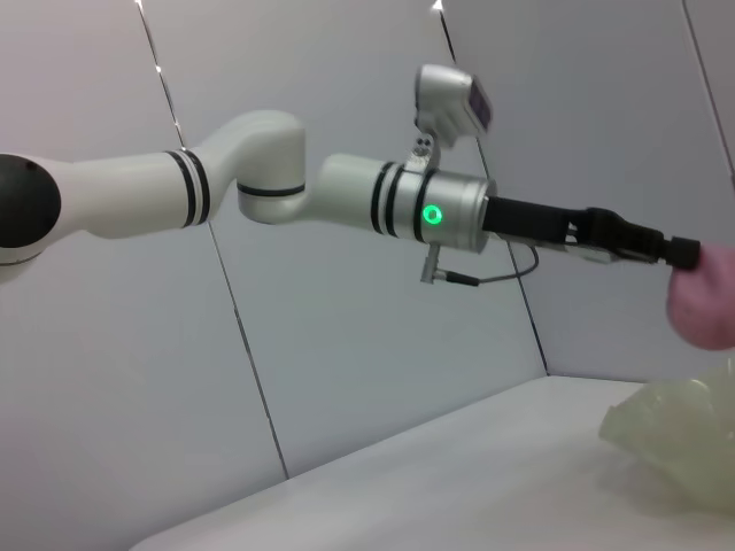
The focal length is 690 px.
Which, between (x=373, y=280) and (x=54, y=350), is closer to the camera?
(x=54, y=350)

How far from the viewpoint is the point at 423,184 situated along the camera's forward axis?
53.2 centimetres

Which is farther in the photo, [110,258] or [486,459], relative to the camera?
[110,258]

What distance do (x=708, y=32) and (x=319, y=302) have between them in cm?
54.4

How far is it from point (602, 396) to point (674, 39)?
0.407m

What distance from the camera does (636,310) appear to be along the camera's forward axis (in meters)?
0.804

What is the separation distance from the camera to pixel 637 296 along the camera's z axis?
795 mm

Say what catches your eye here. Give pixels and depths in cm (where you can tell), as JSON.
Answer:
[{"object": "peach", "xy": [708, 308]}, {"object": "plate", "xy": [672, 431], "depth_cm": 56.4}]

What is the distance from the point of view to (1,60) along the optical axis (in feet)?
2.734

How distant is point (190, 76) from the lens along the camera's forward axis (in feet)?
2.936

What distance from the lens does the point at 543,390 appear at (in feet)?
3.100

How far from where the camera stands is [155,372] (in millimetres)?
871

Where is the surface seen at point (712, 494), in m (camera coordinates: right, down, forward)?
(0.227, 0.146, 0.473)

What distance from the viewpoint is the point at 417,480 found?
732mm

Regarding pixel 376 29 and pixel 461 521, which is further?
pixel 376 29

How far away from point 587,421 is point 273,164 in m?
0.449

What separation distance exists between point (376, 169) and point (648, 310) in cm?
40.8

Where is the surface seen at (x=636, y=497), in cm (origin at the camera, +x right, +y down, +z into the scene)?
(20.0, 16.9, 53.6)
